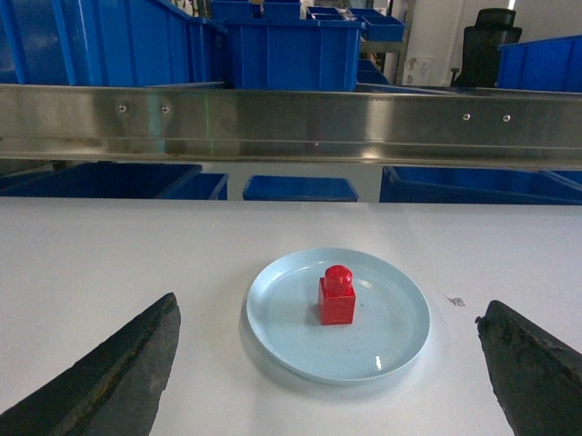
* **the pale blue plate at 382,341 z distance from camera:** 0.34 m
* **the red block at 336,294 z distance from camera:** 0.35 m
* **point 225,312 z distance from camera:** 0.38 m
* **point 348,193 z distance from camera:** 1.39 m
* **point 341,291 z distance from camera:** 0.34 m
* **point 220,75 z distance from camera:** 1.01 m
